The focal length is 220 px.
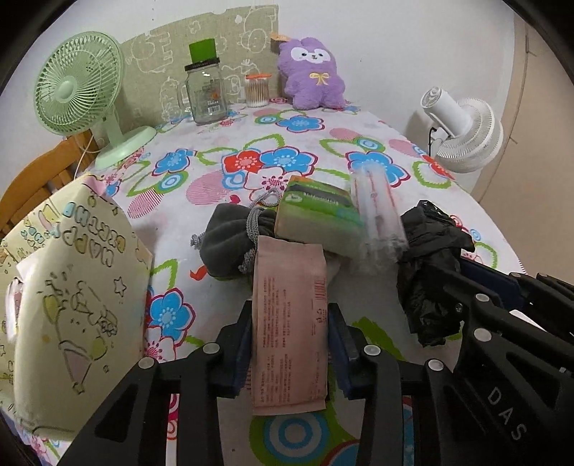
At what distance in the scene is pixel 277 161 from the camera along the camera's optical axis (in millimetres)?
254

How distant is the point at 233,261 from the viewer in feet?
0.449

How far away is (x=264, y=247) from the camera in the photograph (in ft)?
0.372

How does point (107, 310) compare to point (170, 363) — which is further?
point (107, 310)

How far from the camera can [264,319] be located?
97 millimetres

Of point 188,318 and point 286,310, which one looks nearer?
point 286,310

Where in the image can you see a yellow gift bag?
[75,286]

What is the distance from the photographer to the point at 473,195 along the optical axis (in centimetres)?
88.9

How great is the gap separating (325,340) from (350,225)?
6.7 cm

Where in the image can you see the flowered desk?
(222, 200)

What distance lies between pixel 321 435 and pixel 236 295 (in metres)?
0.107

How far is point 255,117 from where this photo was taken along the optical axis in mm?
372

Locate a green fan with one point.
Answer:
[79, 85]

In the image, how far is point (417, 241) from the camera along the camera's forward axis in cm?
12.5

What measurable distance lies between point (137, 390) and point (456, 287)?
0.141 m

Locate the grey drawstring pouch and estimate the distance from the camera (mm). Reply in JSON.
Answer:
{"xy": [229, 238], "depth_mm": 139}

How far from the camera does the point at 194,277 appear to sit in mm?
158

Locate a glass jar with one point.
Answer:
(206, 93)

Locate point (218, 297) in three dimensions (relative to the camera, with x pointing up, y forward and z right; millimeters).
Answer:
(-33, 148, -50)

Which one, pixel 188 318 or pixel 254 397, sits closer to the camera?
pixel 254 397

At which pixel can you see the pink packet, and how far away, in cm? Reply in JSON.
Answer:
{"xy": [288, 322], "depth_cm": 10.0}

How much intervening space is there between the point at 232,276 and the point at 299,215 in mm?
64

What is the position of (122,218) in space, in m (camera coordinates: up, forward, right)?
(0.023, 0.125, -0.120)
